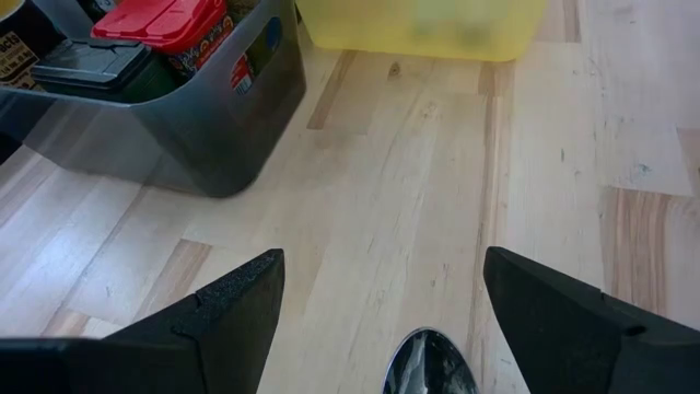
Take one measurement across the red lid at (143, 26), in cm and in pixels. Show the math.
Real size ≈ 6.3 cm
Endpoints: (94, 26), (211, 26)
Apparent size = 211 − 94 = 117 px
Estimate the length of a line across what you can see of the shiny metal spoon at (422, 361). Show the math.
Real size ≈ 2.7 cm
Endpoints: (391, 361), (465, 361)
Apparent size = 465 − 391 = 74 px
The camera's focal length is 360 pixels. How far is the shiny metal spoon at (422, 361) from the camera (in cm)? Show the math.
Depth = focal length × real size ÷ apparent size = 360 × 2.7 ÷ 74 = 13.1 cm
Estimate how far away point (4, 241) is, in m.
0.222
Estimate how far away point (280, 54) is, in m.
0.220
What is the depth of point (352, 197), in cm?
20.4
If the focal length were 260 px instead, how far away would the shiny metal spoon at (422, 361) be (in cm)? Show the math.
Depth = focal length × real size ÷ apparent size = 260 × 2.7 ÷ 74 = 9.5 cm
